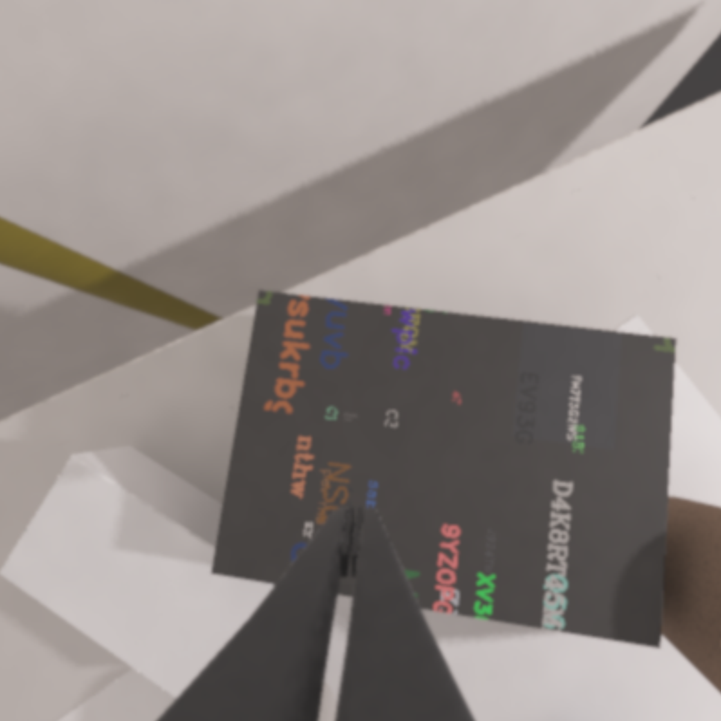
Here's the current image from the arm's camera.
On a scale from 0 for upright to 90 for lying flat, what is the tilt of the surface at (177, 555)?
around 90 degrees
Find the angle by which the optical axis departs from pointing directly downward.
around 9 degrees
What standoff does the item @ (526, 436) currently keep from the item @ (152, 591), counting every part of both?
around 4 mm
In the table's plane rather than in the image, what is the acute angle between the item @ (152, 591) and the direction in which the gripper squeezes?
around 30 degrees
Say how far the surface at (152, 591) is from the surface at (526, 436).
around 166 mm
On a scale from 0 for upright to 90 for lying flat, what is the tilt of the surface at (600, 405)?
around 90 degrees
